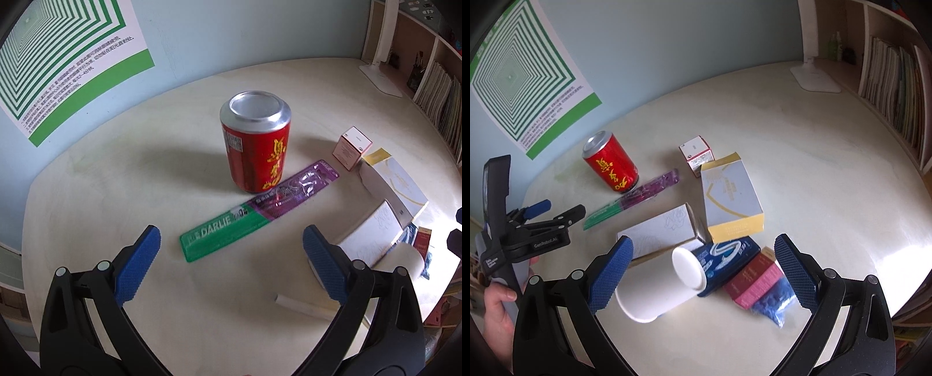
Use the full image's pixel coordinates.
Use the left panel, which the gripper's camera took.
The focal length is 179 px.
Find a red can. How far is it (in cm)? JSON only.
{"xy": [257, 145], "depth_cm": 15.5}
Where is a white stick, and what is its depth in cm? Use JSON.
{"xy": [300, 306], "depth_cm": 15.1}
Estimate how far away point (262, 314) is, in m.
0.15
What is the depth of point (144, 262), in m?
0.08
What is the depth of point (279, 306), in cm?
15.6
